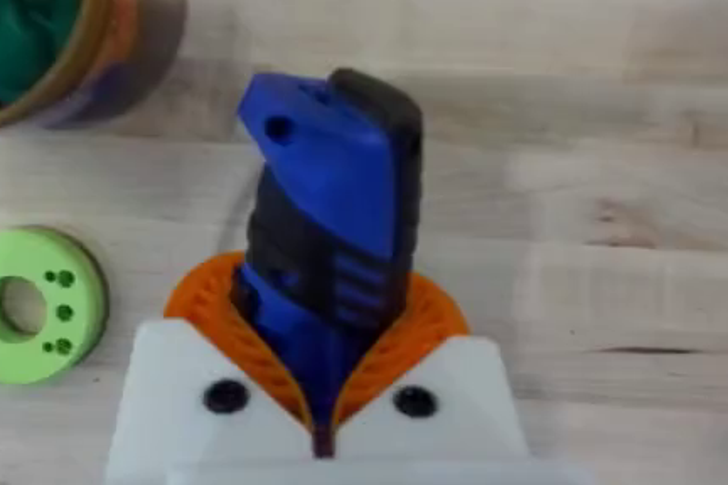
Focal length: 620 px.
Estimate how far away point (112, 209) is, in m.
0.35
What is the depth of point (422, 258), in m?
0.35
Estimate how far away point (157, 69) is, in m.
0.35
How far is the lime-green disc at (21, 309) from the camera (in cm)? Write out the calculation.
Actual size ≈ 8.6 cm
Endpoints: (21, 229), (21, 383)
Size in the image = 383 − 229 = 154 px
Depth = focal length × actual size / size in the image = 620 × 8.6 / 154 = 34.6 cm
